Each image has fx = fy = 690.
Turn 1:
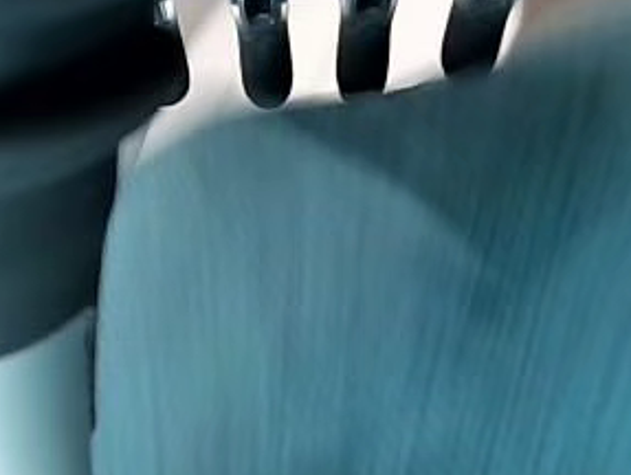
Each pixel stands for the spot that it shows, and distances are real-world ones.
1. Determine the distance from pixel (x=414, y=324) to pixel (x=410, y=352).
roughly 0.4 cm
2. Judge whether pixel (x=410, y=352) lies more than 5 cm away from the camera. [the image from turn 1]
yes
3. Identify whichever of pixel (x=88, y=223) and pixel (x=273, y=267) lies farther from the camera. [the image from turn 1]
The more distant is pixel (x=273, y=267).
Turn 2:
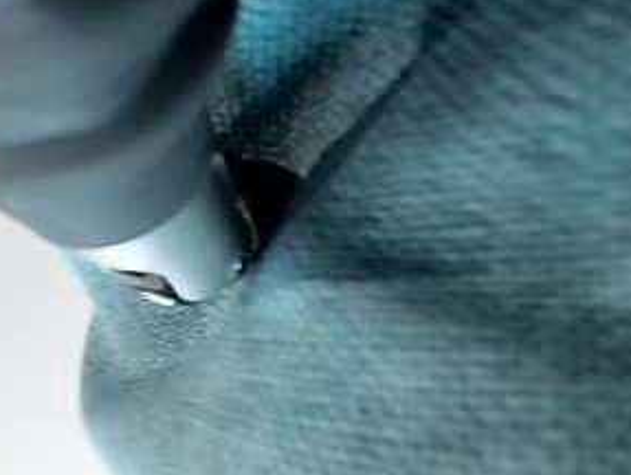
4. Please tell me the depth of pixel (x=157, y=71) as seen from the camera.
7.2 cm.
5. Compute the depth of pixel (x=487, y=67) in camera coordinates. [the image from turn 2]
I'd say 10.2 cm.
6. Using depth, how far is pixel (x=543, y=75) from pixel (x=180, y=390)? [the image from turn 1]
~6.1 cm
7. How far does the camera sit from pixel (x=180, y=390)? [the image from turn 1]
About 8.9 cm from the camera.
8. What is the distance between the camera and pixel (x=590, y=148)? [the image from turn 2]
Approximately 9.8 cm.
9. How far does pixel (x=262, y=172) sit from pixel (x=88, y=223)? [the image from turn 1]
It's about 3.4 cm.
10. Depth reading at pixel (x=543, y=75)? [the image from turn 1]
9.1 cm.
